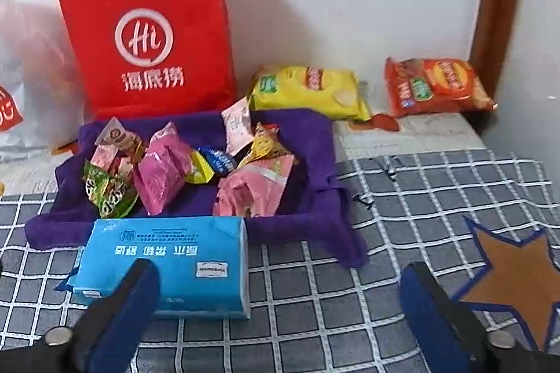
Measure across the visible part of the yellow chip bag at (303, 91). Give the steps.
True size ≈ 16.8 cm
Edges: (253, 87), (360, 96)
Size in the image = √((360 - 253)² + (96 - 87)²) = 107 px
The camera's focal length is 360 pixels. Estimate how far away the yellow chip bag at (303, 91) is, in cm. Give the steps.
Depth = focal length · true size / size in the image = 360 · 16.8 / 107 = 56.5 cm
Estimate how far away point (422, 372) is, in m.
0.250
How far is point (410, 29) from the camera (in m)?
0.583
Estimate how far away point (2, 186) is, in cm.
44.4
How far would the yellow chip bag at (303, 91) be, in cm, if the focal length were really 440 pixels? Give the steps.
Depth = focal length · true size / size in the image = 440 · 16.8 / 107 = 69.1 cm
